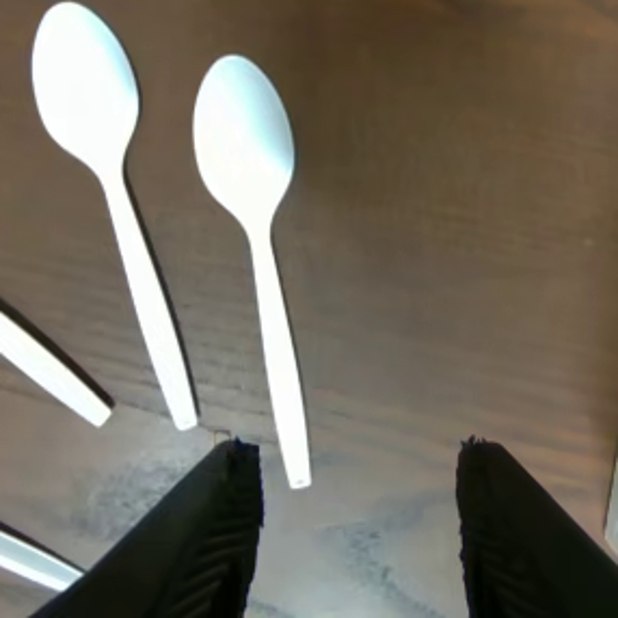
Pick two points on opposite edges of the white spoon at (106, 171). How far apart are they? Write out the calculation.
Real span ≈ 15.4 cm
Edges: (64, 2), (160, 388)
Span in pixels = sqrt((160 - 64)^2 + (388 - 2)^2) = 398 px
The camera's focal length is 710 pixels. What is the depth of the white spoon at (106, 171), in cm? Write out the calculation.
Depth = focal length * real span / span in pixels = 710 * 15.4 / 398 = 27.5 cm
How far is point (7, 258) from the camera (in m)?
0.268
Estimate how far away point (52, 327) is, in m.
0.269
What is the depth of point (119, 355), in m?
0.271
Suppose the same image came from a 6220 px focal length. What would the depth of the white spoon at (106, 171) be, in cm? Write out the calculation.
Depth = focal length * real span / span in pixels = 6220 * 15.4 / 398 = 240.7 cm
